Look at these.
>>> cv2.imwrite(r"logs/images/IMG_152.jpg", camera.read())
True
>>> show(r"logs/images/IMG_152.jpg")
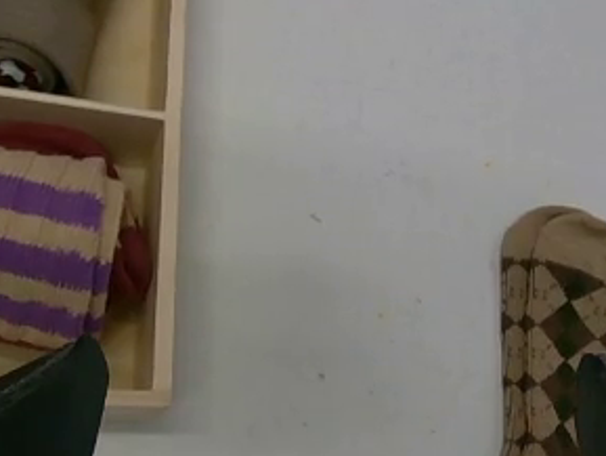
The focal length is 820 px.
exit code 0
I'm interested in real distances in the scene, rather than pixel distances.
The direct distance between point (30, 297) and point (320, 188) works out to 16 centimeters.
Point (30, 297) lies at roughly 29 centimeters from the camera.
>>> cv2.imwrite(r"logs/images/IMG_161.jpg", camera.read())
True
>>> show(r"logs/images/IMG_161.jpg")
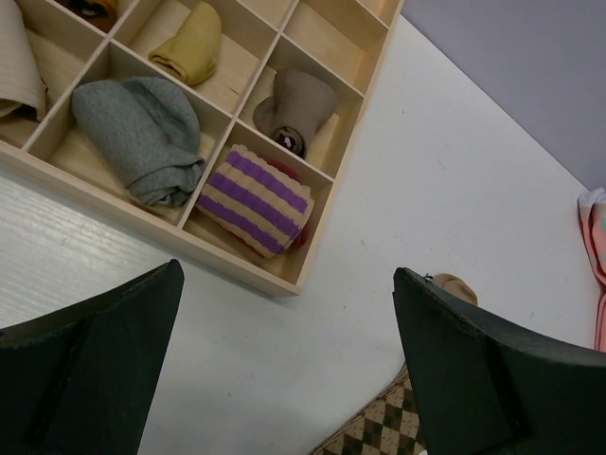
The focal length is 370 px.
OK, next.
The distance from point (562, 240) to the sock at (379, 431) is 47 centimeters.
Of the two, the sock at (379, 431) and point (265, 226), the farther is the sock at (379, 431).
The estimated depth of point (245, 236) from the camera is 31 centimeters.
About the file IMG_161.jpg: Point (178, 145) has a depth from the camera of 32 centimeters.
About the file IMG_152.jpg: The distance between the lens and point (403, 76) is 44 centimeters.
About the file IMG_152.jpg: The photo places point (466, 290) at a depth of 41 centimeters.
